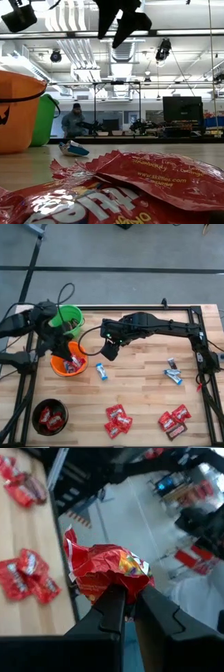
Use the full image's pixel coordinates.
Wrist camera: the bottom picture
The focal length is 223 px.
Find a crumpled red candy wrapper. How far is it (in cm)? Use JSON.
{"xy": [106, 568], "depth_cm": 9.9}
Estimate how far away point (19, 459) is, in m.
0.64
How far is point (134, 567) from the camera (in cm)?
10.2
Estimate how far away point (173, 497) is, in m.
5.35
